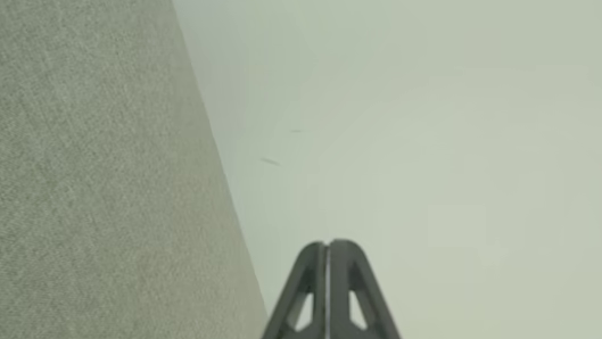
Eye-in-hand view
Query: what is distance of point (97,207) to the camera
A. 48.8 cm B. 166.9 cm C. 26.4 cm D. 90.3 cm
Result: C.
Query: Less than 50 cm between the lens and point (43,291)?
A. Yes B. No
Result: A.
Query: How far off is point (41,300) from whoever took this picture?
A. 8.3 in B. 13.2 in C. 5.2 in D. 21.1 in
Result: A.
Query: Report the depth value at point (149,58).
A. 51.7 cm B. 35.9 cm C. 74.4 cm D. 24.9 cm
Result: B.
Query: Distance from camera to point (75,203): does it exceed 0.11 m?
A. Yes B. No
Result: A.
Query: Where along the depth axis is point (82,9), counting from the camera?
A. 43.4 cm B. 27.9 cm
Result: B.
